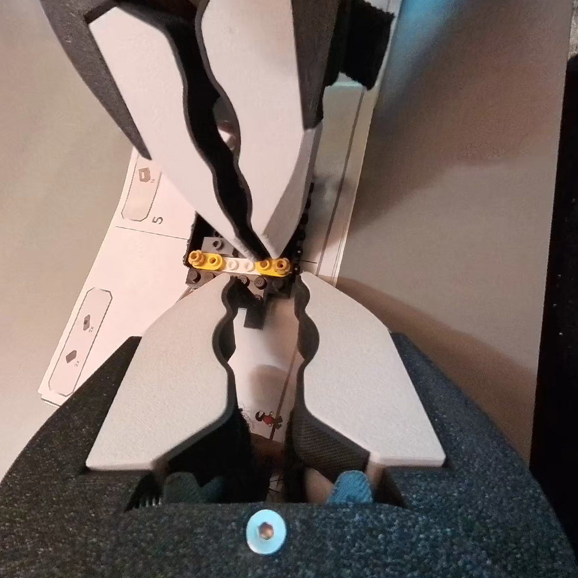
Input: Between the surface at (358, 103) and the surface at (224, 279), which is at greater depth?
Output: Looks like the surface at (358, 103).
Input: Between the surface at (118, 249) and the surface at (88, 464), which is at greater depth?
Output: Looks like the surface at (118, 249).
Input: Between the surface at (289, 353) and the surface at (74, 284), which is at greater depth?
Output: Looks like the surface at (74, 284).
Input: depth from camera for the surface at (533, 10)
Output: That's 0.172 meters.
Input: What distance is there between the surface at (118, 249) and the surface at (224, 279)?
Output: 0.091 meters or so.
